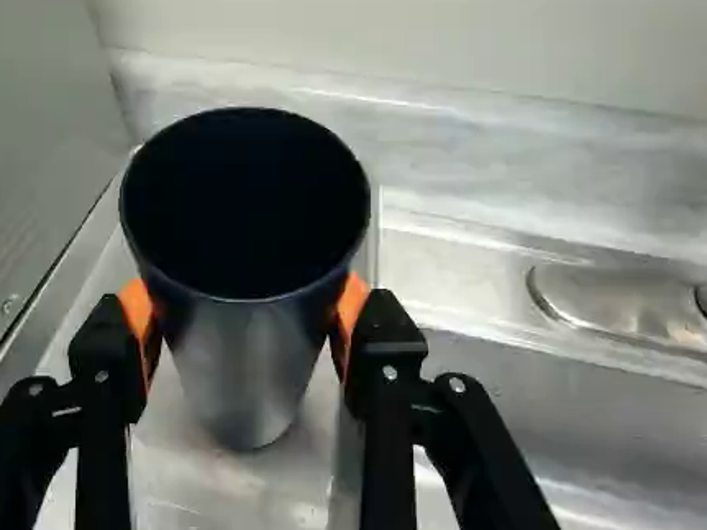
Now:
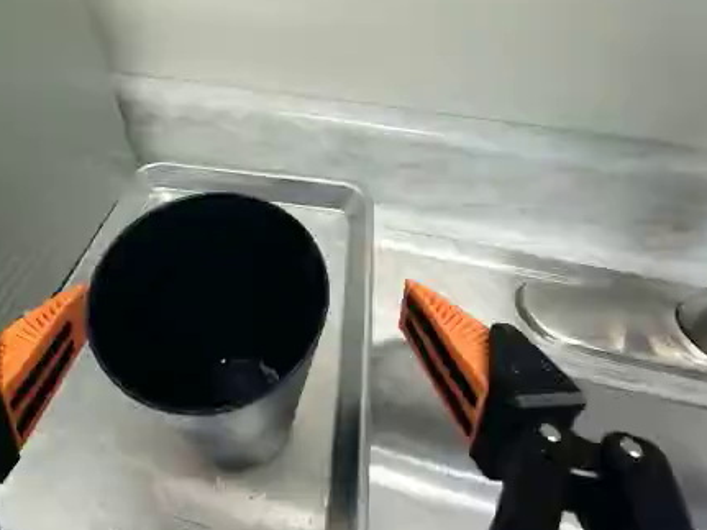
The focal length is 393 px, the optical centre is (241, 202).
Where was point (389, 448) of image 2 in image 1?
hidden
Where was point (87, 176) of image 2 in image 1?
[78, 154]
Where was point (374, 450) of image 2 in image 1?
hidden
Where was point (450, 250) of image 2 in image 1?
[458, 231]
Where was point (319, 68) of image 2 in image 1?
[322, 39]
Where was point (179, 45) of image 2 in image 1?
[174, 15]
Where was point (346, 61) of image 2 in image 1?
[352, 31]
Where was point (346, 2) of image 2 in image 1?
out of view
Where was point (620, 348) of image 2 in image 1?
[634, 331]
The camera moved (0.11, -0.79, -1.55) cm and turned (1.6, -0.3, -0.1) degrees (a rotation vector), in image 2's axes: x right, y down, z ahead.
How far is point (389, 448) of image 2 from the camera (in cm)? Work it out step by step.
Match in image 1: hidden, so can't triangulate
Estimated depth ≈ 25.4 cm
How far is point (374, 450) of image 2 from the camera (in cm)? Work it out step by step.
Match in image 1: hidden, so can't triangulate
Estimated depth ≈ 25.3 cm
